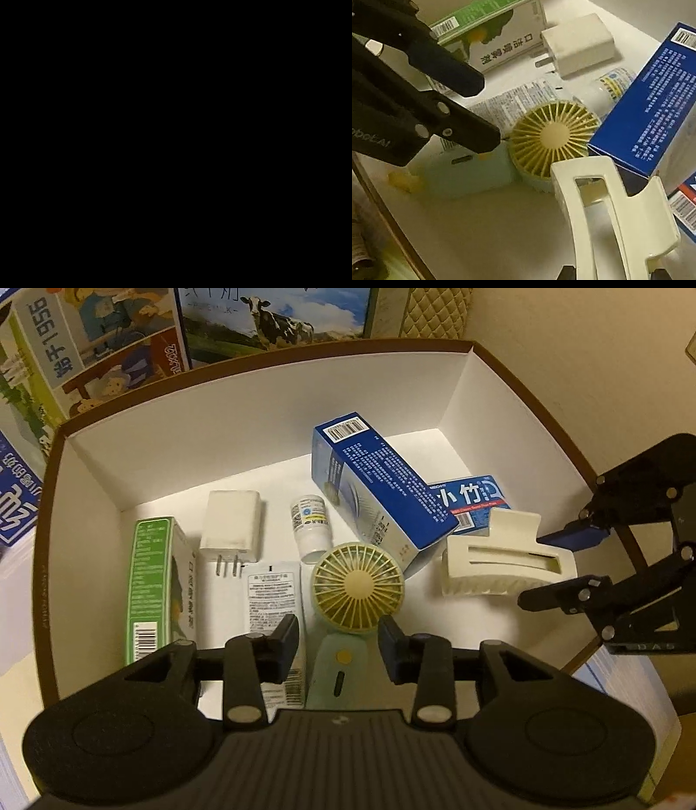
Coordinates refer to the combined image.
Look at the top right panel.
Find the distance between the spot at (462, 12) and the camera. The camera is 0.305 metres from the spot at (462, 12).
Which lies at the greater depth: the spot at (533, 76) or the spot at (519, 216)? The spot at (533, 76).
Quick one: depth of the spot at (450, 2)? 0.324 metres or so.
